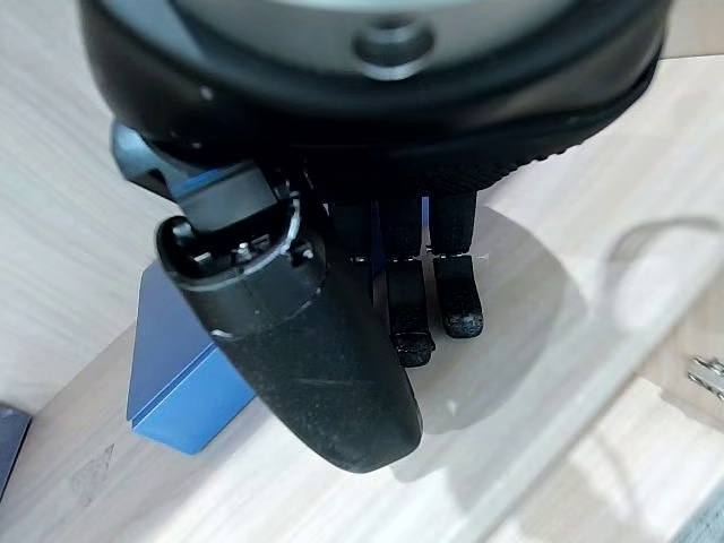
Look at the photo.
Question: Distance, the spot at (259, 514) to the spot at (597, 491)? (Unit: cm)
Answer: around 11.7 centimeters

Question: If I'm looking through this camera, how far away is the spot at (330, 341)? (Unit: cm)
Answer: around 6.3 centimeters

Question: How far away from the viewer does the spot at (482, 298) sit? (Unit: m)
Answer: around 0.140 meters

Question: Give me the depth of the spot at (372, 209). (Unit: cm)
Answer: around 13.8 centimeters

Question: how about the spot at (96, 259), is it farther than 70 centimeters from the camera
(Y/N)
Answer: N

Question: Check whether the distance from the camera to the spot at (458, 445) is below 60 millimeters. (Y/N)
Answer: N

